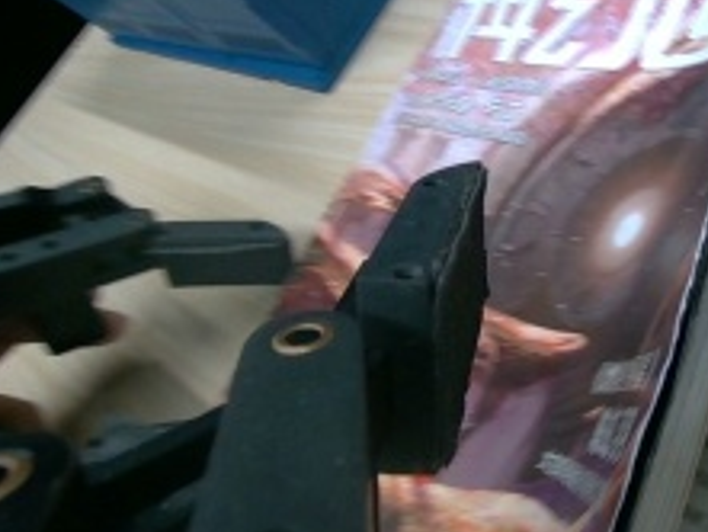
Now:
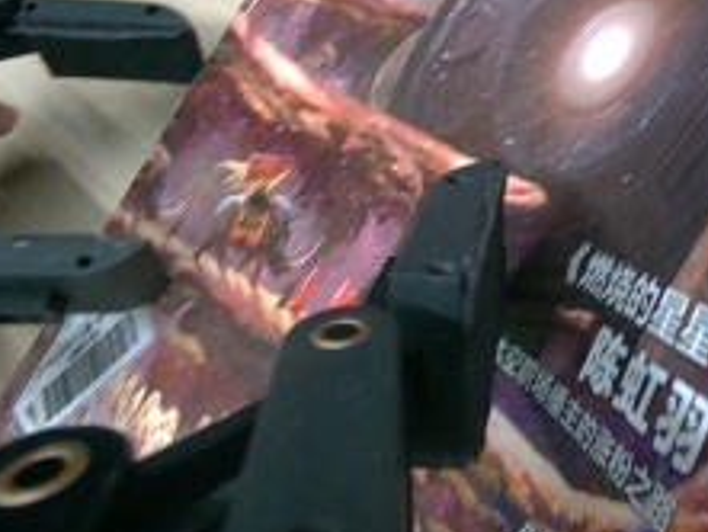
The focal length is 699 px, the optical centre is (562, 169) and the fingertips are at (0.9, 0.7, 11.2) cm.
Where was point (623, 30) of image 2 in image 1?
[638, 211]
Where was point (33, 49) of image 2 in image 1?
[159, 266]
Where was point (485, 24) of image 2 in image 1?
[537, 219]
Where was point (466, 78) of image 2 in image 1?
[525, 263]
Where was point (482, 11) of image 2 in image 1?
[533, 209]
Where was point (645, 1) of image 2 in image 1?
[653, 188]
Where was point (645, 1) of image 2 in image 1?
[653, 188]
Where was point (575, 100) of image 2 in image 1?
[606, 267]
